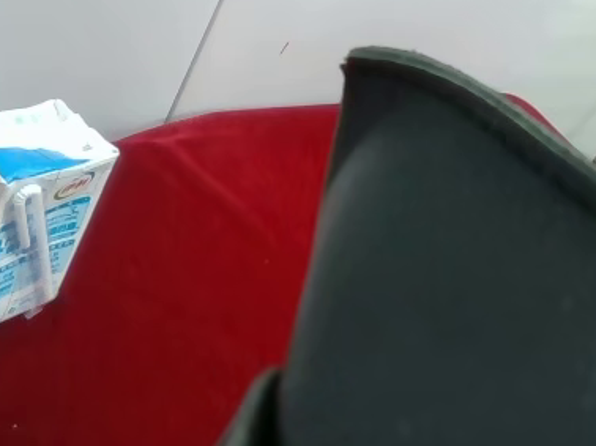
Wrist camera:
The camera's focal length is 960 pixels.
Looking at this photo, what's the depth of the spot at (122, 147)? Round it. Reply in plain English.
The depth of the spot at (122, 147) is 63 cm.
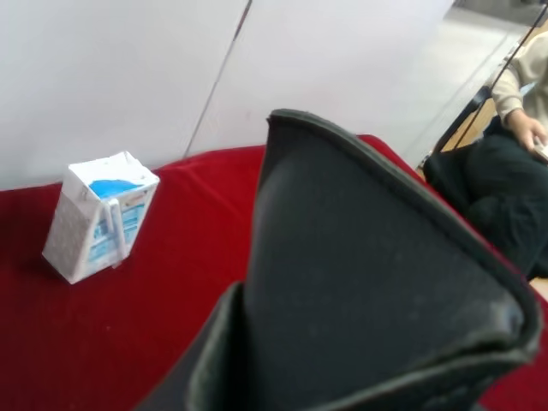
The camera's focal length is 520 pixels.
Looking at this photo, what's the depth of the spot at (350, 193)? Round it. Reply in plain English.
The depth of the spot at (350, 193) is 9 cm.
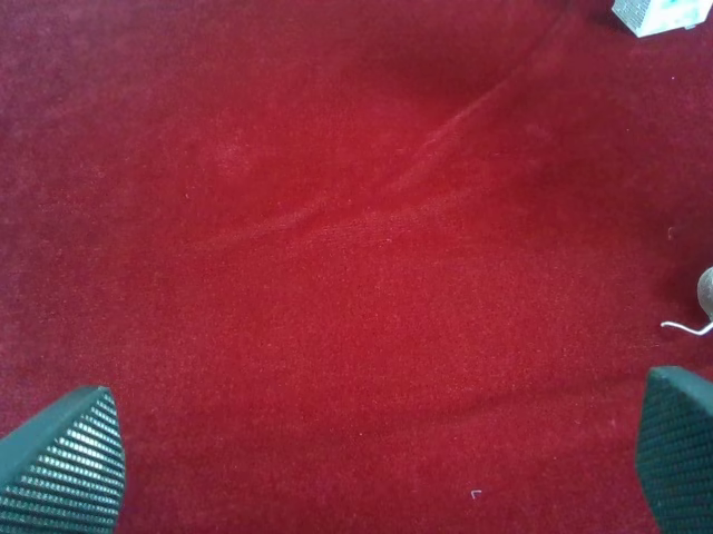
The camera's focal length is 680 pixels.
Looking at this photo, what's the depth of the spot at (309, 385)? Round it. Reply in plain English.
The depth of the spot at (309, 385) is 38 cm.
